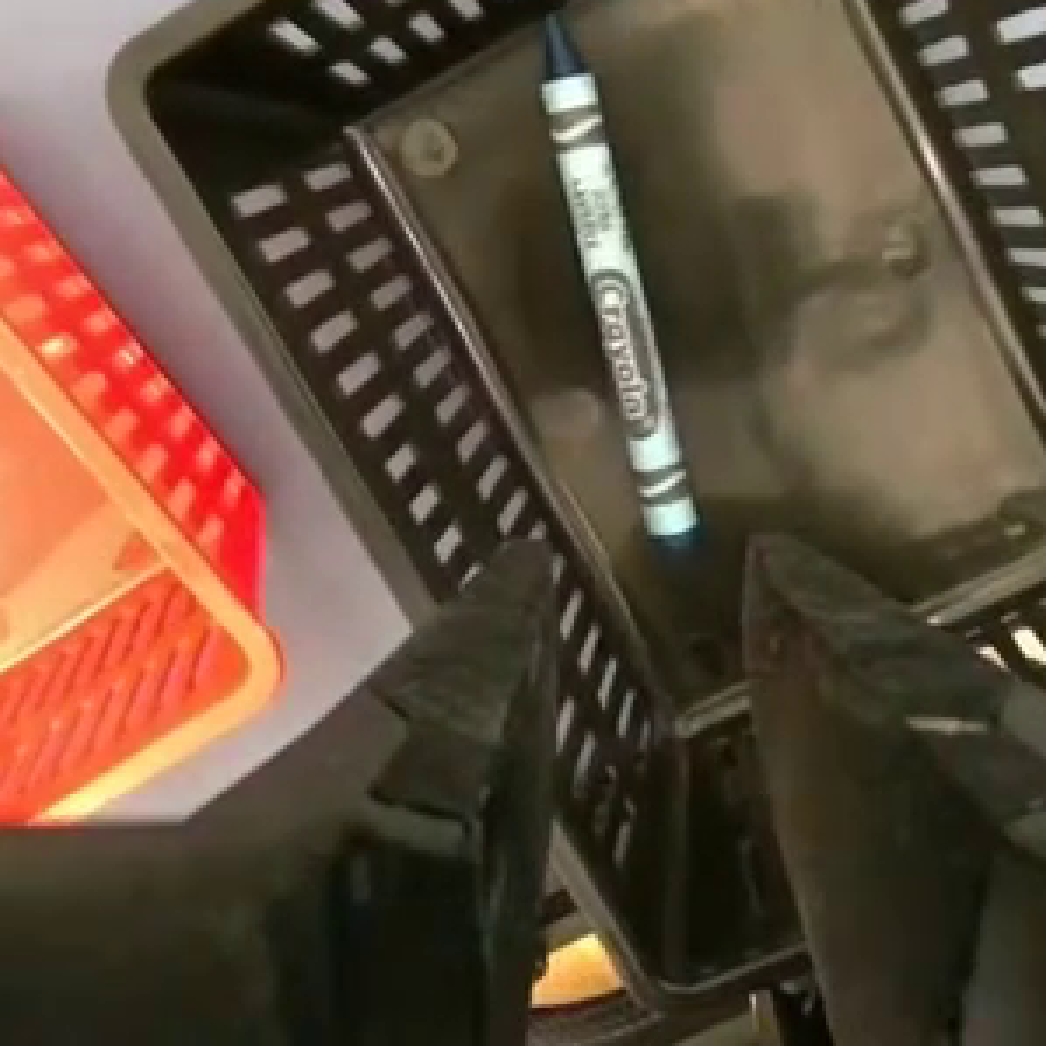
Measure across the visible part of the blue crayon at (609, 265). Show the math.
Real span ≈ 8.7 cm
Endpoints: (551, 19), (676, 543)
Apparent span = √((676 − 551)² + (543 − 19)²) = 539 px
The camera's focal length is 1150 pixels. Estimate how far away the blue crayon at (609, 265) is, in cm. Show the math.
Distance from the camera = focal length × real span ÷ apparent span = 1150 × 8.7 ÷ 539 = 18.6 cm
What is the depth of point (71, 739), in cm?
17.6
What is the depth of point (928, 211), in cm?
18.7
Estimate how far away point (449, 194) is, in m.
0.189
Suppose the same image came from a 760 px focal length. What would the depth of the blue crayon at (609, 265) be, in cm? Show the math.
Distance from the camera = focal length × real span ÷ apparent span = 760 × 8.7 ÷ 539 = 12.3 cm
